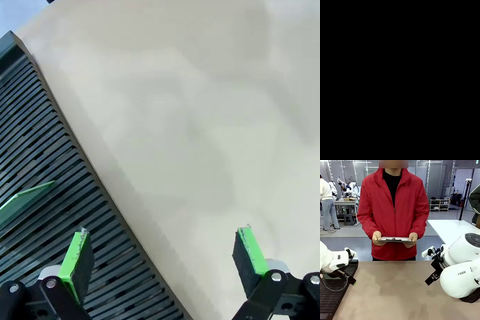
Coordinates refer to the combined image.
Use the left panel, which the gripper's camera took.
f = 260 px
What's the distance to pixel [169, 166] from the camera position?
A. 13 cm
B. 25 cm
B
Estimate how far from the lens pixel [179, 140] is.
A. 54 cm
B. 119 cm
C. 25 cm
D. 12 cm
C
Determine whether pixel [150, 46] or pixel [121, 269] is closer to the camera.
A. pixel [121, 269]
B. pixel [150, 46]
A
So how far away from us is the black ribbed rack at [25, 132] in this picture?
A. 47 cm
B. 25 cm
B
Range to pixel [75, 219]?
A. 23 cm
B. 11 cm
A
